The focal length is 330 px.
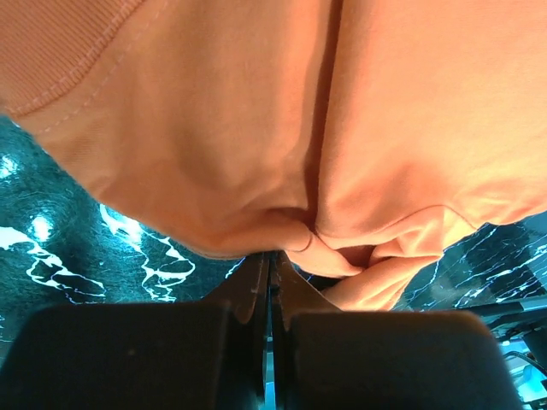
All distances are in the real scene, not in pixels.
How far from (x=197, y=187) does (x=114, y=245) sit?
0.060 meters

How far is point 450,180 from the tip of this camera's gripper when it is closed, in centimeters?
8.9

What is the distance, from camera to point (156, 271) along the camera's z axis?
0.561 feet

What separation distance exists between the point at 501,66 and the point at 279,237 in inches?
3.87

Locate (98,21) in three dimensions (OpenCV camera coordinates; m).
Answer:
(-0.038, -0.040, 0.070)

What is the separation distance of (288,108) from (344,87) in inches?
0.69

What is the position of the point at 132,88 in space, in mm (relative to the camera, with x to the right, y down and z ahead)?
(-36, -30, 84)

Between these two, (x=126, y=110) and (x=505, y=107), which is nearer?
(x=126, y=110)

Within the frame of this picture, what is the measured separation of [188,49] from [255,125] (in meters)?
0.030

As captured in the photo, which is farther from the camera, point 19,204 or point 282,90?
point 19,204

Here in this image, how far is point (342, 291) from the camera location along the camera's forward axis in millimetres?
191

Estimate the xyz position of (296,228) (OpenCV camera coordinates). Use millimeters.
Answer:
(9, 8, 137)

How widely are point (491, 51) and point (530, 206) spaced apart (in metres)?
0.112

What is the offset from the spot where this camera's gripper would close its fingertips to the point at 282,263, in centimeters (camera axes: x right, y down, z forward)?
(0.5, 0.0, -3.5)

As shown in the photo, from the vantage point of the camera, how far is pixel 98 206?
127mm

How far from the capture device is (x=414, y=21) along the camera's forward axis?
0.288 feet

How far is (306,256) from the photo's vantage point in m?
0.152

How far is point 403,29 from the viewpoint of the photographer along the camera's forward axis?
0.088 metres

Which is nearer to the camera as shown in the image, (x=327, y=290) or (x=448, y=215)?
(x=448, y=215)

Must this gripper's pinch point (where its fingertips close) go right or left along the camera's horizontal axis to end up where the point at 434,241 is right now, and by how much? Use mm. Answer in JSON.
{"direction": "right", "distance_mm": 71}

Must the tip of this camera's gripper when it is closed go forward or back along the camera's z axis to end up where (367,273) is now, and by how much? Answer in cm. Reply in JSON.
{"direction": "forward", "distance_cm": 2.5}

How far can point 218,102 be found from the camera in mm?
95

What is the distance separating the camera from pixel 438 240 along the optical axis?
5.63 inches

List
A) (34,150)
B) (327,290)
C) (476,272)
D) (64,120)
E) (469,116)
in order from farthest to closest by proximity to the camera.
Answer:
(476,272) > (327,290) > (469,116) > (34,150) > (64,120)

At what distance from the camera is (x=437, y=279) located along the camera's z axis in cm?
26.8

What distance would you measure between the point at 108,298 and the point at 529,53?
21.6cm

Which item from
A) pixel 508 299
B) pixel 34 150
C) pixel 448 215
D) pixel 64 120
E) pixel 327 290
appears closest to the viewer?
pixel 64 120
